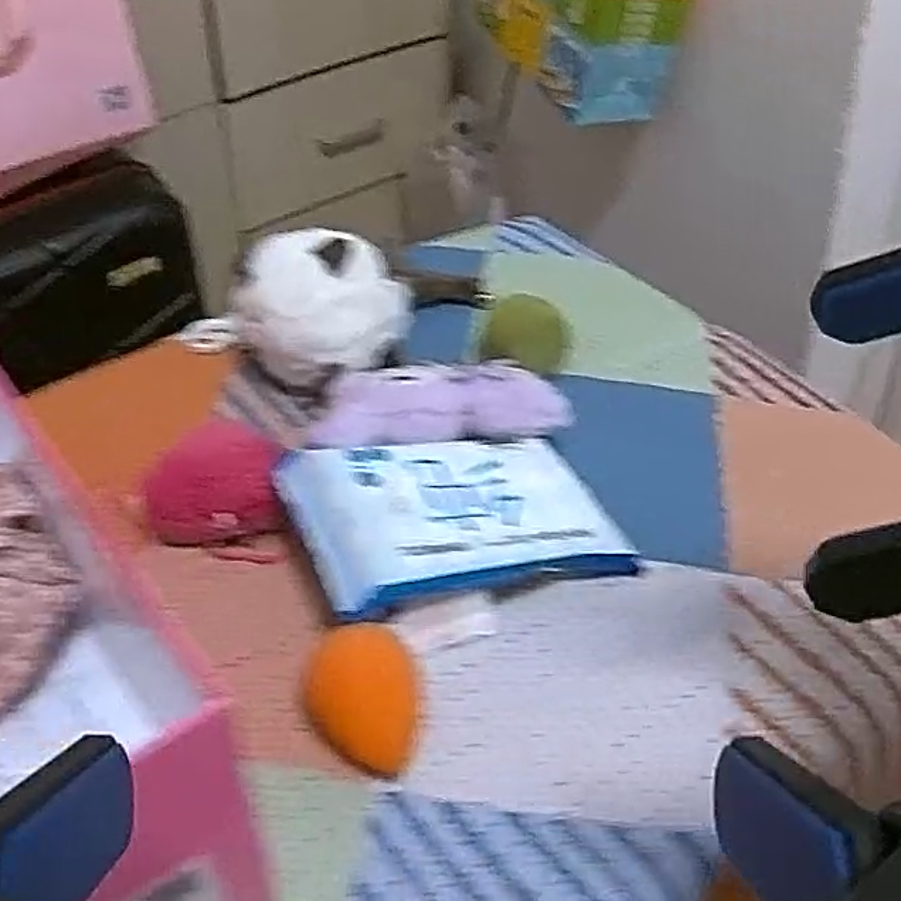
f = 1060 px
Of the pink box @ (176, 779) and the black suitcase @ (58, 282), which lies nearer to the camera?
pink box
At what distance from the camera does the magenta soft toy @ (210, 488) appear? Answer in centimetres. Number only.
42.3
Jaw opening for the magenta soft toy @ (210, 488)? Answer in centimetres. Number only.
5.5
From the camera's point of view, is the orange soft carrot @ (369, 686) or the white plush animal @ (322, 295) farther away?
white plush animal
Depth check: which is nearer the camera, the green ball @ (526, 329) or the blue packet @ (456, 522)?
blue packet
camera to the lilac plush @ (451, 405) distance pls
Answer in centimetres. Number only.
43.6
